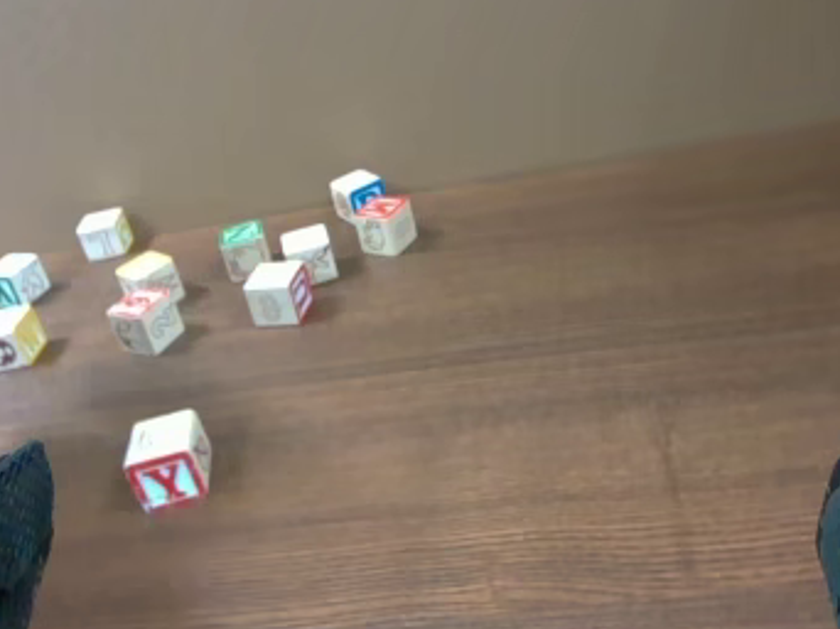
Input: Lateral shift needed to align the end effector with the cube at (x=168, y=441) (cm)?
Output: left: 12.6 centimetres
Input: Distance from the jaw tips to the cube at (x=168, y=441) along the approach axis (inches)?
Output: approx. 8.6 inches
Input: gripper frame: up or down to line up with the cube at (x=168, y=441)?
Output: down
